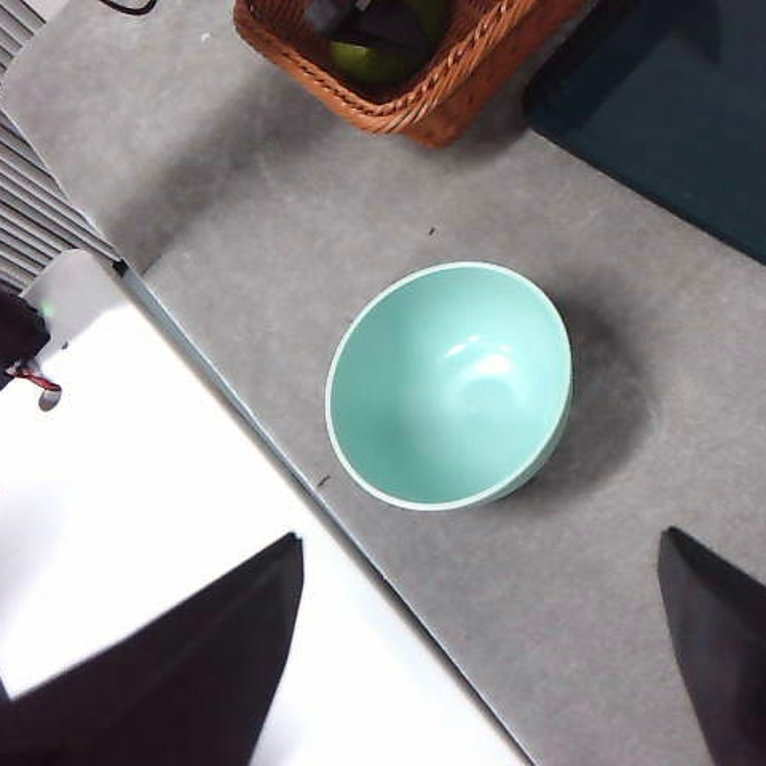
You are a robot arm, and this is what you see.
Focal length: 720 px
distance left right from fingers to the wicker basket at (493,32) in m?
Answer: Right: 0.007 m.
distance left right from fingers to the teal bowl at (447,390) in m?
Answer: Left: 0.018 m.
you need to point at the wicker basket - up or down in your camera picture?
Answer: Up.
Moving forward 0.2 m along where it's aimed, does the hand stay short of the wicker basket? Return a boolean.
Answer: True
